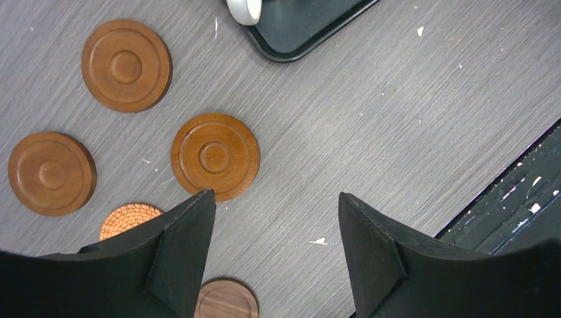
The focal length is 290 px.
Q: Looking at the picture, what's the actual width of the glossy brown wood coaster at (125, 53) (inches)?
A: 4.4
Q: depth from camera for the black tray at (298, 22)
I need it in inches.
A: 13.2
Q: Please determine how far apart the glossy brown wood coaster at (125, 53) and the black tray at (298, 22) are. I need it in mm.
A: 212
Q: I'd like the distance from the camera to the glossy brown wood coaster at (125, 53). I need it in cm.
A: 34.3
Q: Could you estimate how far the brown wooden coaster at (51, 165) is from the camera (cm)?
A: 36.3
